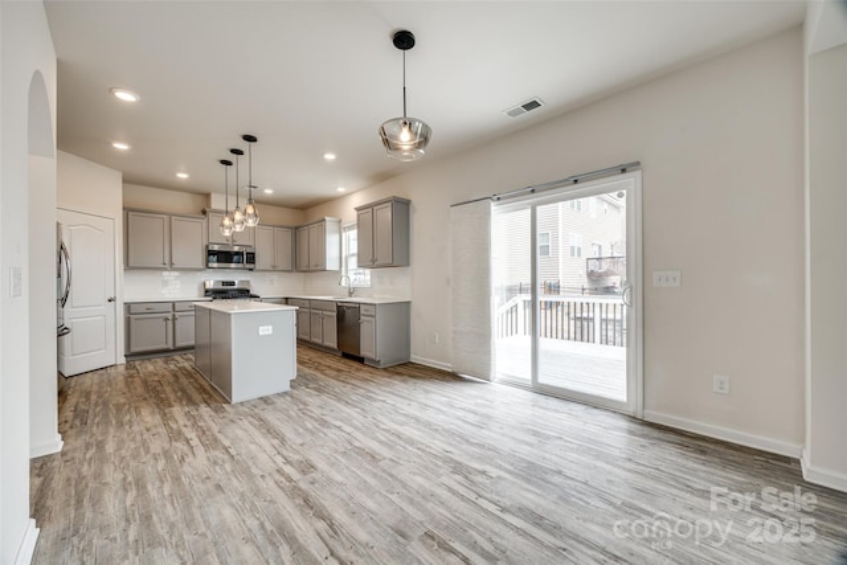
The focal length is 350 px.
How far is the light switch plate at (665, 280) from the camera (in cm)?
282.0
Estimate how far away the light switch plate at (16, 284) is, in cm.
144.1
